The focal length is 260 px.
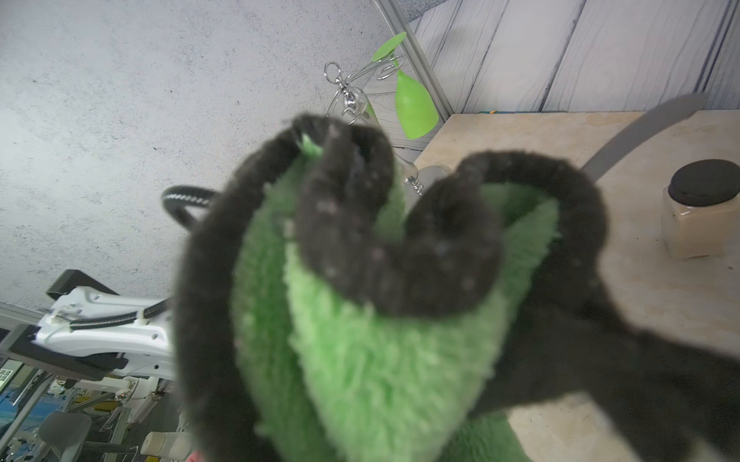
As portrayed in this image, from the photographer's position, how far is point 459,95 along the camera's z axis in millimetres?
686

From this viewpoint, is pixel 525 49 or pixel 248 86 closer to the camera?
pixel 525 49

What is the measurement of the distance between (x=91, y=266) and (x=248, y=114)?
1.447ft

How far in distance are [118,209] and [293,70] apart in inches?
17.95

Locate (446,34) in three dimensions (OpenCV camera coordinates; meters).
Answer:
(0.181, -0.438, 0.576)

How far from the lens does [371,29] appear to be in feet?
2.034

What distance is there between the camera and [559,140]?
1.555 feet

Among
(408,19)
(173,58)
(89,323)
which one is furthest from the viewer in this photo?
(408,19)

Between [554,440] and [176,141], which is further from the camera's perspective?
[176,141]

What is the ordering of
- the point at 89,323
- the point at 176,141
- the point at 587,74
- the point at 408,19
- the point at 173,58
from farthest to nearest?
the point at 408,19
the point at 176,141
the point at 173,58
the point at 587,74
the point at 89,323

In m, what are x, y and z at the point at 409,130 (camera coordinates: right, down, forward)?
(0.095, -0.233, 0.563)

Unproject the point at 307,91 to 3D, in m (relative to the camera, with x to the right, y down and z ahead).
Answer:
(-0.136, -0.336, 0.609)

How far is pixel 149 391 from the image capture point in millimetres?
1032

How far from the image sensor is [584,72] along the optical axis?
0.441 meters

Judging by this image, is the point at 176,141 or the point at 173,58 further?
the point at 176,141

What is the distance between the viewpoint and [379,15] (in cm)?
61.5

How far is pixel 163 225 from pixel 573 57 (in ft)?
2.775

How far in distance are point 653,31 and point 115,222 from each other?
94.4cm

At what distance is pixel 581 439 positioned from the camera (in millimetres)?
278

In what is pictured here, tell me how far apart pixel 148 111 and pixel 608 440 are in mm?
822

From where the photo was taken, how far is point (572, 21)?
0.400 meters

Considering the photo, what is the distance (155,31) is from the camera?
0.460 meters

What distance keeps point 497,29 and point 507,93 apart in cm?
12.9
